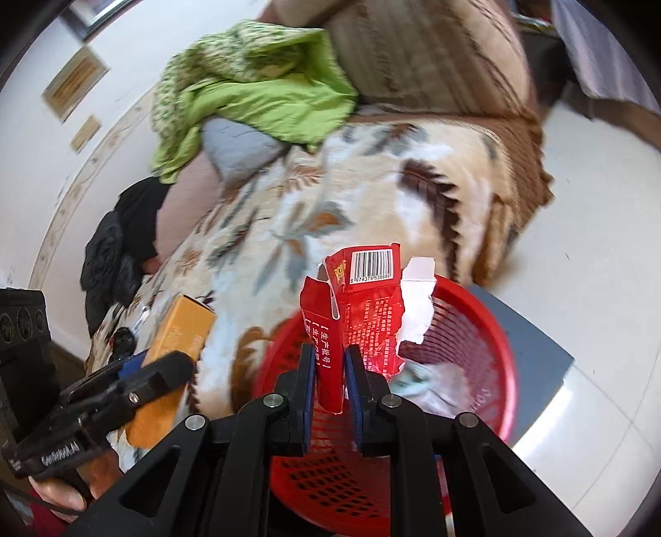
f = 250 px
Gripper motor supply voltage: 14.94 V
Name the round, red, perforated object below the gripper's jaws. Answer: A plastic basket
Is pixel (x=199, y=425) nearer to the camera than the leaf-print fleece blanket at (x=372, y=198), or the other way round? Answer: Pixel (x=199, y=425)
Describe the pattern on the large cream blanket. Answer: Brown and grey leaves
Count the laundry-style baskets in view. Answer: One
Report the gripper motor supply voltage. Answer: The gripper motor supply voltage is 14.94 V.
